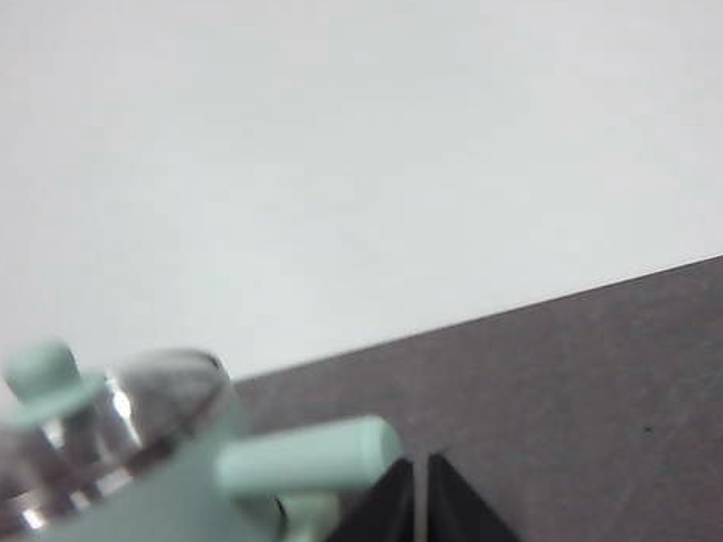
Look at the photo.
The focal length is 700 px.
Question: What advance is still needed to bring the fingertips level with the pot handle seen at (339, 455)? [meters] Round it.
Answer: Around 0.16 meters forward.

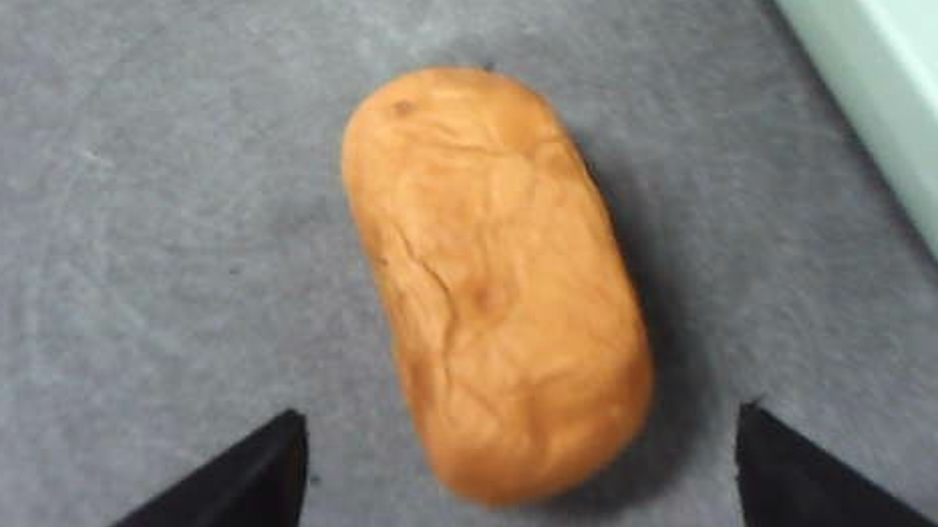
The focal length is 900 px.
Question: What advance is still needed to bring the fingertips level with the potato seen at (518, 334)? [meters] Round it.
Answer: Around 0.04 meters forward.

